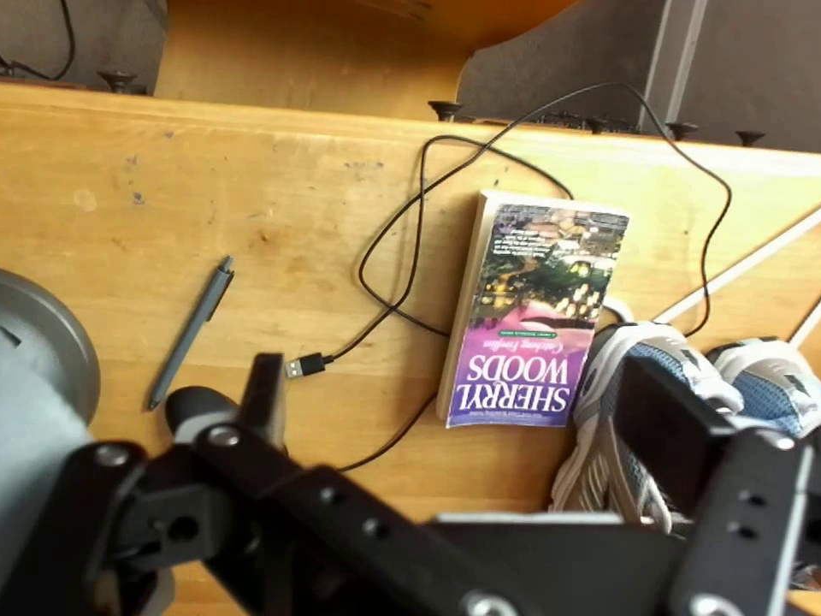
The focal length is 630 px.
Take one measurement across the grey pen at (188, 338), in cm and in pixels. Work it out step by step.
Real span ≈ 13.7 cm
Endpoints: (150, 409), (232, 258)
Span in the image = sqrt((232 - 150)^2 + (409 - 258)^2) = 172 px
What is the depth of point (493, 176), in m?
0.45
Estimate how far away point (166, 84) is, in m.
0.75
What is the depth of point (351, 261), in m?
0.47
